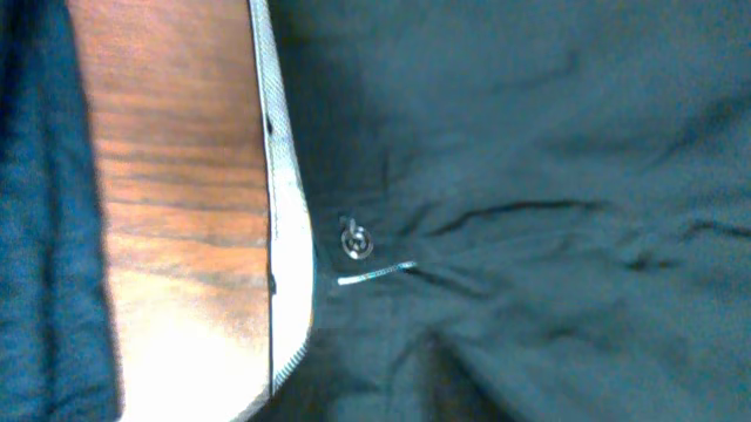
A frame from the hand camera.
> With x growing to the right, is centre_x minus the navy garment at <59, 371>'s x less than zero?
No
> Is the black garment at <522, 129> less or more of a hazard to an arm working on the right side of the view than to one on the left?
More
